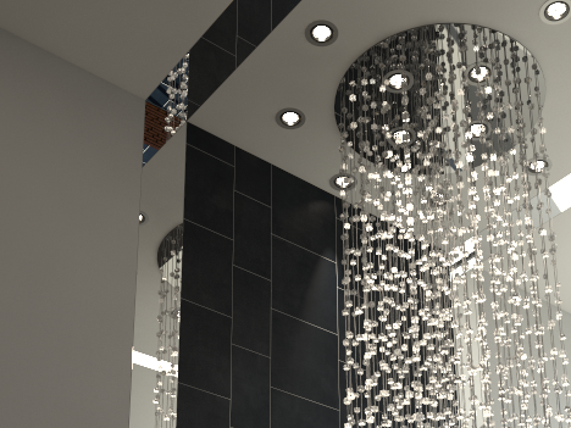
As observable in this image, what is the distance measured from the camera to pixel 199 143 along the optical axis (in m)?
7.17

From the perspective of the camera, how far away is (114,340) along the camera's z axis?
5983mm

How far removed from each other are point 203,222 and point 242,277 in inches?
15.9

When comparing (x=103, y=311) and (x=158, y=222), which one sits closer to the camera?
(x=103, y=311)

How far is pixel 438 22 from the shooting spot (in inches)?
257

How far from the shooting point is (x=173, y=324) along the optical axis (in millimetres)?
6301

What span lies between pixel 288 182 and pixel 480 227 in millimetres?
1534

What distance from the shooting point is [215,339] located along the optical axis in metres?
6.44

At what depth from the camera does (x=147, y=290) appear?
20.7 ft

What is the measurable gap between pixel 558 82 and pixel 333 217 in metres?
1.73

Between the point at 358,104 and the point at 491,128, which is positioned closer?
the point at 491,128

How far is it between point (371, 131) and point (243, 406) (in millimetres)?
2038

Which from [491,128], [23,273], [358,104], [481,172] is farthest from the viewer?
[481,172]

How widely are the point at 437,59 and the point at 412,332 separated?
173cm

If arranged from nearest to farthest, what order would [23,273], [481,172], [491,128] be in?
[23,273] → [491,128] → [481,172]

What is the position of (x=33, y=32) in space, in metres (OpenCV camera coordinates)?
(-1.42, -0.97, 6.63)

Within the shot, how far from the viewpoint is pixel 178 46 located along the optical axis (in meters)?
6.71

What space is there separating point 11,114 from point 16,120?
0.04 metres

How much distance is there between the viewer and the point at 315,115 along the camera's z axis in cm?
714

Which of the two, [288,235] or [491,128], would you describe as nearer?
[491,128]

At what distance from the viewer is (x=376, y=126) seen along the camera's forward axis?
21.7ft

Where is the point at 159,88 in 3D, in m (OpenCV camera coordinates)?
(-0.76, -0.71, 6.97)

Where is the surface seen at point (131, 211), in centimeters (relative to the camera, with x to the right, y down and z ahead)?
(-91, 0, 653)
